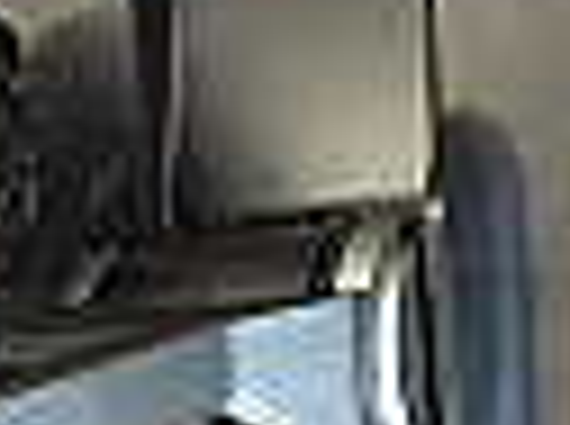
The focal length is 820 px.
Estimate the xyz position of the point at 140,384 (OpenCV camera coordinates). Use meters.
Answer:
(-0.040, 0.048, 0.228)

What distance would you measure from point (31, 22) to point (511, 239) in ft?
1.14

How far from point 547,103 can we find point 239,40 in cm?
21.2

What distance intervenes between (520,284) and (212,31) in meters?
0.27

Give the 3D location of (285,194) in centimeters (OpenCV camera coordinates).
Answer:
(0.1, -1.0, 49.5)

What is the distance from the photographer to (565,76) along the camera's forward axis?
39.0 centimetres

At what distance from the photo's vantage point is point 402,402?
334mm

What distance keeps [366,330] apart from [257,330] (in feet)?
0.20

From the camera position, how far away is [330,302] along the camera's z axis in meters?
0.31

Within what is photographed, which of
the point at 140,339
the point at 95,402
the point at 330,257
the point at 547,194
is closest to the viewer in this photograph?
the point at 95,402

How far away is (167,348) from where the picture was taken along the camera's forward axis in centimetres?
24.1

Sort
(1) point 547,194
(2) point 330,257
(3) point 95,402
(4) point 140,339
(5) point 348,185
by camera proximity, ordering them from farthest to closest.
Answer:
(5) point 348,185, (1) point 547,194, (2) point 330,257, (4) point 140,339, (3) point 95,402

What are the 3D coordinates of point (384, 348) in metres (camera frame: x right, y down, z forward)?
(0.041, 0.056, 0.328)

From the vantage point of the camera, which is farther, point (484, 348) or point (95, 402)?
point (484, 348)

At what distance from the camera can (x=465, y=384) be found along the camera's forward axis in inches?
14.60

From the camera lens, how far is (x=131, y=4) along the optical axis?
1.717 feet

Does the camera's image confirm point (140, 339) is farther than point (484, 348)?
No

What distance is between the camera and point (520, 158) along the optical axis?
0.39 m

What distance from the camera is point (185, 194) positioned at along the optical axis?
0.53m

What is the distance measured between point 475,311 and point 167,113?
9.97 inches

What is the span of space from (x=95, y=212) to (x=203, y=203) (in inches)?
2.59

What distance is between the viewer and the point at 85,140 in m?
0.53
